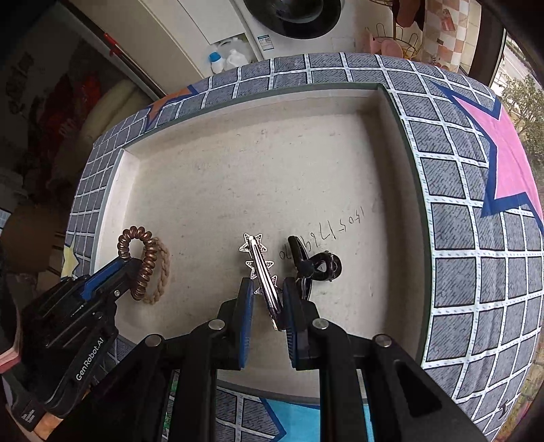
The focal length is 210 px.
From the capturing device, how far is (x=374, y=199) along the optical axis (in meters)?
0.13

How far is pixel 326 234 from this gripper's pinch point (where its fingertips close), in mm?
52

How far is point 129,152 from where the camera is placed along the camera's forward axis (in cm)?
21.3

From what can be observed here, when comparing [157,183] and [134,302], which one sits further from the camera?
[157,183]

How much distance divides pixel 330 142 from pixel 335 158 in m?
0.02

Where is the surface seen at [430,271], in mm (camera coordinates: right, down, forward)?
(83, 20, 80)

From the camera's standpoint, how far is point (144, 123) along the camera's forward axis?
260 millimetres

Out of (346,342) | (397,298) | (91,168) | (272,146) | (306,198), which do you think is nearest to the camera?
(346,342)

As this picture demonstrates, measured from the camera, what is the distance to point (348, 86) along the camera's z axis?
12.4 cm

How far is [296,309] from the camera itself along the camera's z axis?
0.09 metres

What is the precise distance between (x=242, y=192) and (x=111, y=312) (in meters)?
0.14

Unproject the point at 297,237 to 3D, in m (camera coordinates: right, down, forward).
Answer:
(0.021, 0.003, 0.139)

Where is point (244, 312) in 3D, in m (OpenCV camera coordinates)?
(-0.010, 0.035, 0.086)

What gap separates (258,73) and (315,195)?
0.18 metres

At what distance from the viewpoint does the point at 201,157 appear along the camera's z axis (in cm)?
18.9

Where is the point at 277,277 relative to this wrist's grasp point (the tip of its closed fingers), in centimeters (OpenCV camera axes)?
(0.7, -0.6, 0.8)

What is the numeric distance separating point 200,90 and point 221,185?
0.17m

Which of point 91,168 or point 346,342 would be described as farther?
point 91,168

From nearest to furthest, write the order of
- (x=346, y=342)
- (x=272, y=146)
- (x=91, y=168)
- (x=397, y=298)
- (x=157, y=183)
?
(x=346, y=342) → (x=397, y=298) → (x=272, y=146) → (x=157, y=183) → (x=91, y=168)

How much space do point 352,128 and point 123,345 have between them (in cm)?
32.0

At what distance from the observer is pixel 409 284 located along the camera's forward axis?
101 millimetres

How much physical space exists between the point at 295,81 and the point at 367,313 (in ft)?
0.74

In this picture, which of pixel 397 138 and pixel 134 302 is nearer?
pixel 397 138

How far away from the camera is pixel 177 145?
20.6 cm

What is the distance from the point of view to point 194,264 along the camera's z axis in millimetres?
160

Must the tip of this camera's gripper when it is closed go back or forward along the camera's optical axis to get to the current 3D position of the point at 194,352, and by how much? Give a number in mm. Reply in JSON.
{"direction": "back", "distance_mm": 69}

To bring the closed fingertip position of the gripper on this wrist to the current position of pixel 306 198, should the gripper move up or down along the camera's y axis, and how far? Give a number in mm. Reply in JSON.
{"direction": "up", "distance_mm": 60}
